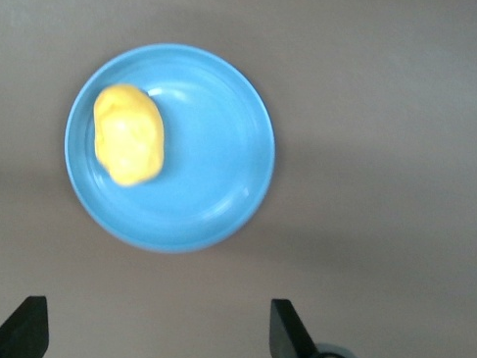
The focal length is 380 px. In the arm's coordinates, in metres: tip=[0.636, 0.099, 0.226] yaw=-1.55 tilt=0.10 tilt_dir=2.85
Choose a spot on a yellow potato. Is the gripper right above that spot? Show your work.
Yellow potato: at (127, 118)
Spot straight below the gripper: (181, 181)
Error right in the picture ≈ -0.044 m
Error up in the picture ≈ 0.067 m
Picture right, in the arm's axes = (cos(yaw), sin(yaw)) = (cos(-1.55), sin(-1.55)) = (0.021, -1.000)
Picture up, in the arm's axes = (-sin(yaw), cos(yaw)) = (1.000, 0.021)
Move = error right × picture right + error up × picture up = -0.044 × (0.021, -1.000) + 0.067 × (1.000, 0.021) = (0.066, 0.045) m
Goal = tip + move = (0.636, 0.099) + (0.066, 0.045) = (0.702, 0.144) m
Distance to move = √(0.066² + 0.045²) = 0.080 m
Lined up (within 0.02 m)? 0.080 ≥ 0.02, so no
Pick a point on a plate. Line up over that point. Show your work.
Plate: at (212, 182)
Spot straight below the gripper: (181, 181)
Error right in the picture ≈ 0.030 m
Error up in the picture ≈ -0.002 m
Picture right, in the arm's axes = (cos(yaw), sin(yaw)) = (cos(-1.55), sin(-1.55)) = (0.021, -1.000)
Picture up, in the arm's axes = (-sin(yaw), cos(yaw)) = (1.000, 0.021)
Move = error right × picture right + error up × picture up = 0.030 × (0.021, -1.000) + (-0.002) × (1.000, 0.021) = (-0.001, -0.030) m
Goal = tip + move = (0.636, 0.099) + (-0.001, -0.030) = (0.635, 0.069) m
Distance to move = √((-0.001)² + (-0.030)²) = 0.030 m
Lined up before moving (within 0.02 m)? 0.030 ≥ 0.02, so no
